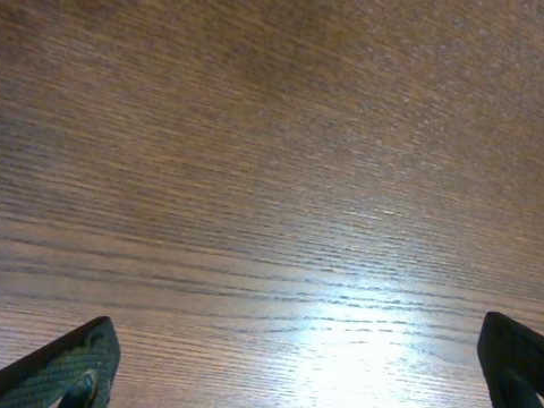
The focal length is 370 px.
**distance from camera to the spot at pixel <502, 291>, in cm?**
17.1 cm

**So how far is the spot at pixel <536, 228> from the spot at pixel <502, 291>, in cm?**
3.5 cm

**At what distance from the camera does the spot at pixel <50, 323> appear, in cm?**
14.5 cm

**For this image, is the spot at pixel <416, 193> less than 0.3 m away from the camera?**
Yes

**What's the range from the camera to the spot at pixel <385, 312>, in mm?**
165 mm

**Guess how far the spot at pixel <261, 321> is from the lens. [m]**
0.157 m

